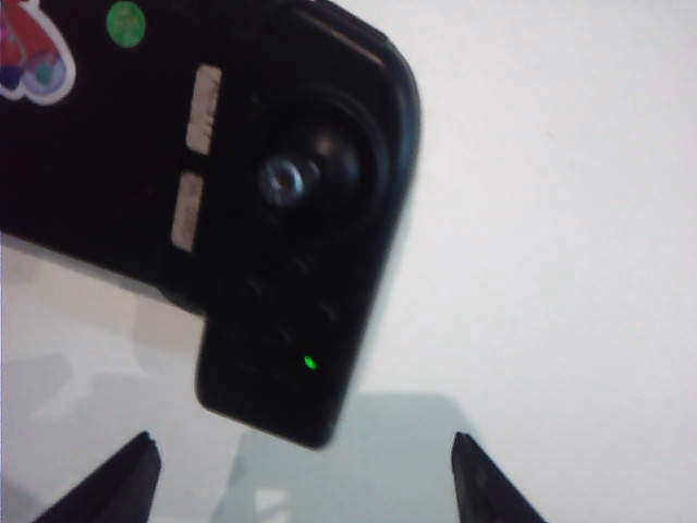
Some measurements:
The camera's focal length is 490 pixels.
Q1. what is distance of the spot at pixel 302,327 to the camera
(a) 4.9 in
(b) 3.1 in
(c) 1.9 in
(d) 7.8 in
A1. (a) 4.9 in

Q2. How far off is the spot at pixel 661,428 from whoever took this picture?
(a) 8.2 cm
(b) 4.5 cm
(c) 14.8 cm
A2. (c) 14.8 cm

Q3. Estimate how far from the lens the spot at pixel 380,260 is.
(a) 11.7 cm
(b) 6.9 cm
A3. (a) 11.7 cm

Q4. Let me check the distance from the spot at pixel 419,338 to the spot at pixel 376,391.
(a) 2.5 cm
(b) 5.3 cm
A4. (a) 2.5 cm

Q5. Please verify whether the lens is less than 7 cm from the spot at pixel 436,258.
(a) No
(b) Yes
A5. (a) No

